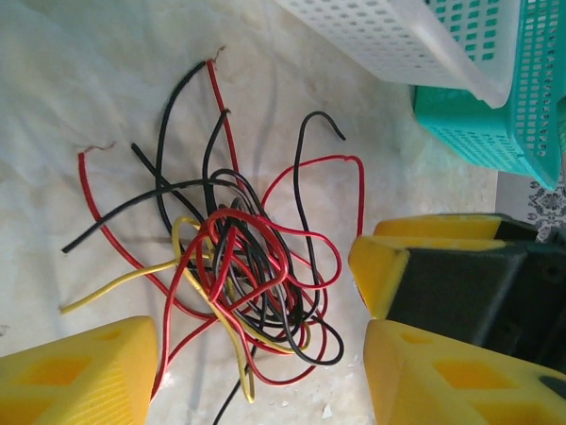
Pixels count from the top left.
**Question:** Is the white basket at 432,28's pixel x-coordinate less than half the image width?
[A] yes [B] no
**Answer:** [B]

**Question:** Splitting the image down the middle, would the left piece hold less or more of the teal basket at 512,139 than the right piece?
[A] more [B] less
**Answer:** [B]

